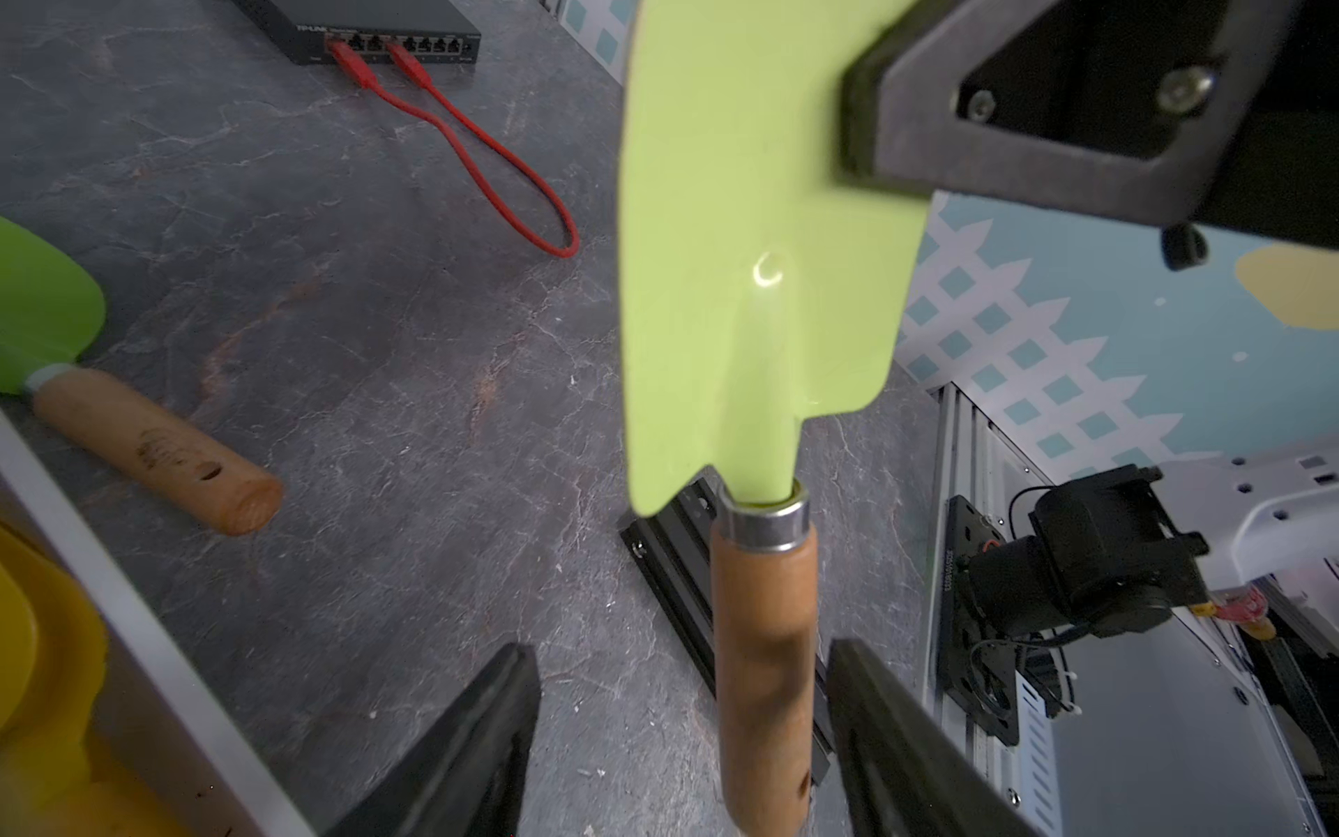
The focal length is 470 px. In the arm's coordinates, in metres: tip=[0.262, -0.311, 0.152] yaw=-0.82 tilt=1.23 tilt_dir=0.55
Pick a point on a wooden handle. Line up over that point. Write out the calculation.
Wooden handle: at (764, 653)
Spot straight below the gripper: (508, 749)
Gap right in the image ~ 0.011 m
Gap up in the image ~ 0.001 m
Image right, in the arm's axes = (cos(yaw), sin(yaw)) = (cos(-0.82), sin(-0.82)) = (0.682, -0.731)
Image up, in the arm's axes = (-sin(yaw), cos(yaw)) = (0.731, 0.682)
Move = gap right * image right + gap up * image up = 0.011 * (0.682, -0.731) + 0.001 * (0.731, 0.682) = (0.008, -0.007) m
New position = tip + move = (0.262, -0.311) + (0.008, -0.007) = (0.270, -0.318) m
Length of the move = sqrt(0.008**2 + (-0.007)**2) = 0.011 m
Already lined up (within 0.02 m)? 0.011 < 0.02, so yes
